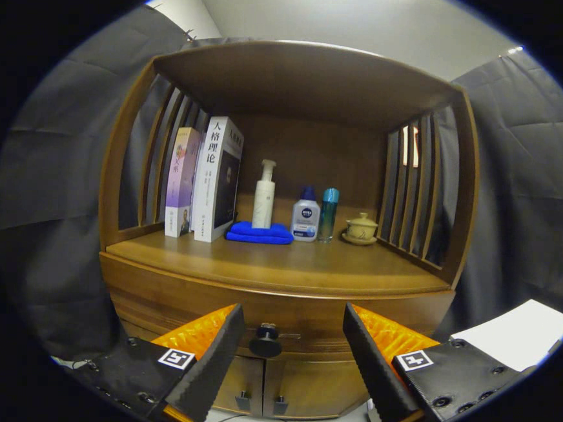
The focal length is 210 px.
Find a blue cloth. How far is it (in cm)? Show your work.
Pixel: (274, 235)
Edges: (229, 230), (292, 235)
Span in pixels = √((292 - 229)² + (235 - 230)²) = 63 px
Actual span ≈ 12.8 cm
Depth = focal length × actual span / span in pixels = 210 × 12.8 / 63 = 42.7 cm
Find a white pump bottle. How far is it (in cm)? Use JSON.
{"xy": [265, 185], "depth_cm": 46.1}
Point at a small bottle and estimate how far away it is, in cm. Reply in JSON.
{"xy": [331, 193], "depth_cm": 47.9}
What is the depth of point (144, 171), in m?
0.297
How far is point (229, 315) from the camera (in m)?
0.120
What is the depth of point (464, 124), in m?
0.222
